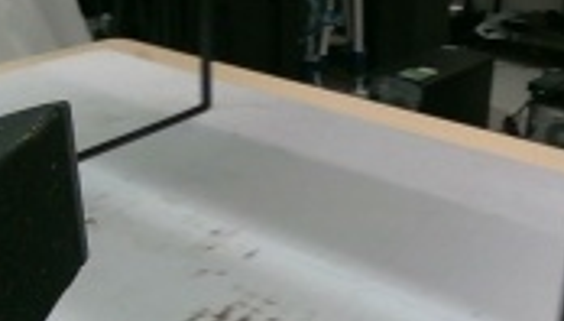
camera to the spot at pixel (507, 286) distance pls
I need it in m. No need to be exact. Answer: ~0.37 meters
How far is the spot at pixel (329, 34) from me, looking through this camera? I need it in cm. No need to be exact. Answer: ~257 centimeters
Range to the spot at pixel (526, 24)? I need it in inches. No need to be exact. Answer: ~124 inches
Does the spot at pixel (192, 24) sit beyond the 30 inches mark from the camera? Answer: yep
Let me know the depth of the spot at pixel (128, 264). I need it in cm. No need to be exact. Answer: ~39 centimeters
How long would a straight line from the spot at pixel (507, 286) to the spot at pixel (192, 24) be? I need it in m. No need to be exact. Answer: ~1.31 meters
